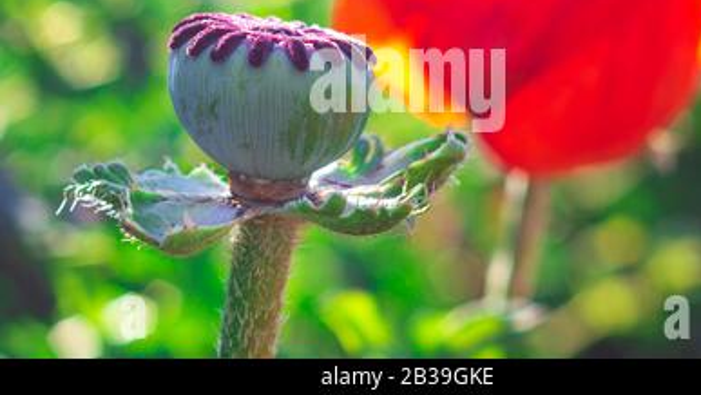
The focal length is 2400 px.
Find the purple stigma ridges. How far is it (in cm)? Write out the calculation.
Location: (261, 38)
Edge pixels: (172, 31), (372, 51)
Size in pixels = sqrt((372 - 172)^2 + (51 - 31)^2) = 201 px
Real size ≈ 2.5 cm
Distance from the camera = focal length * real size / size in pixels = 2400 * 2.5 / 201 = 29.9 cm
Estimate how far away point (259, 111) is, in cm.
29.7
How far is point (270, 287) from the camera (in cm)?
31.7
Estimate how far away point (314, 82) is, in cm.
29.8
